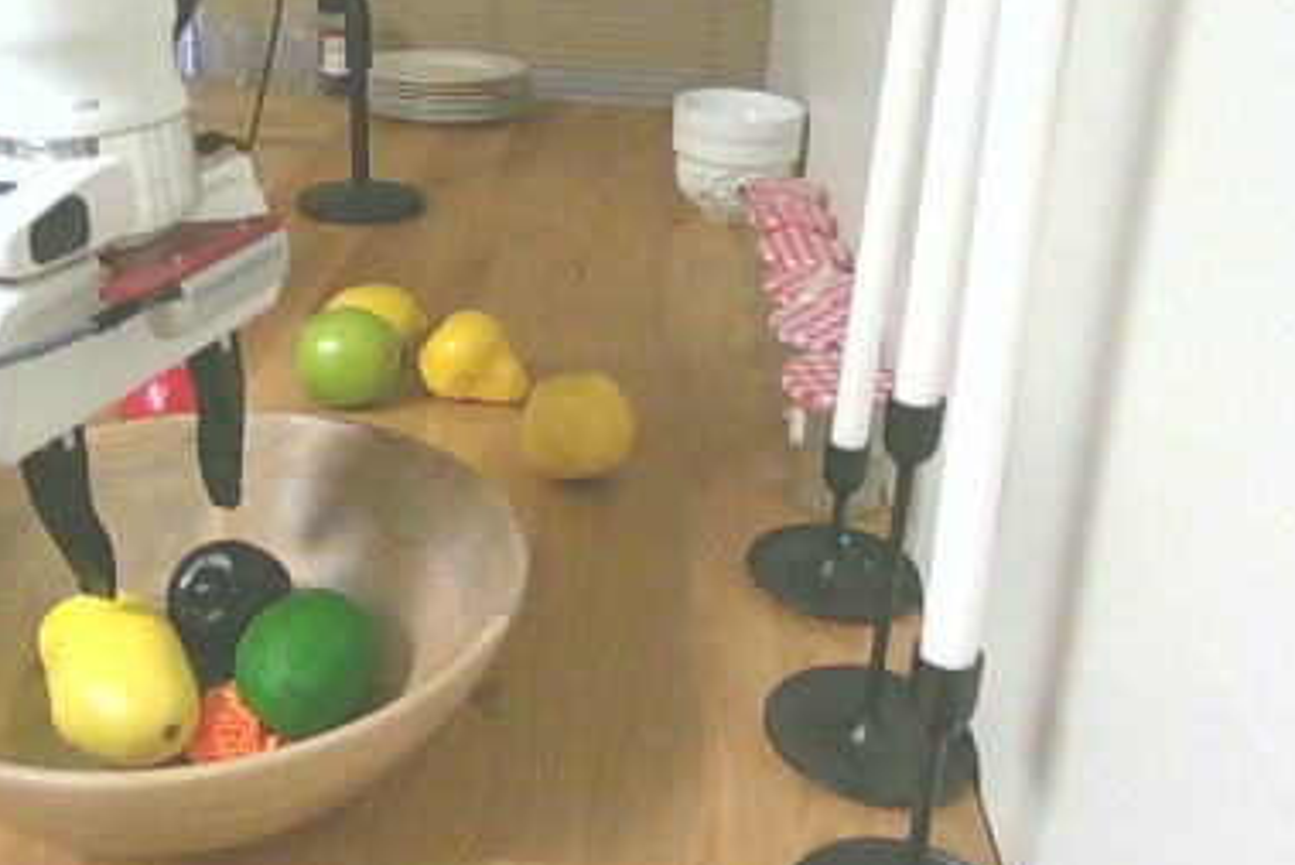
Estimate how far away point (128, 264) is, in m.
0.581
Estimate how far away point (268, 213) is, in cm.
67.6
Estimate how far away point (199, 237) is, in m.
0.637
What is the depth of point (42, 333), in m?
0.557
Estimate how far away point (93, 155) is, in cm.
54.9
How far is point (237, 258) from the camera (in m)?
0.659
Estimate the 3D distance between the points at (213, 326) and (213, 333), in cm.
0.4
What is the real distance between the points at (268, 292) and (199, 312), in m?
0.051
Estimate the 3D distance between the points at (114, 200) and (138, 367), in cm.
9.1
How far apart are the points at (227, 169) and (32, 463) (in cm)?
16.9
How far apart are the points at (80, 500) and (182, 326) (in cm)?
9.1
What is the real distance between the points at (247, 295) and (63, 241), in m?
0.141
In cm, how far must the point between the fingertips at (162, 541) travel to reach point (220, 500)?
4.0
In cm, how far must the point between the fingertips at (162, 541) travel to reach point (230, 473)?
4.7
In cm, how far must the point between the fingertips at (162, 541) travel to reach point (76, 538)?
6.4
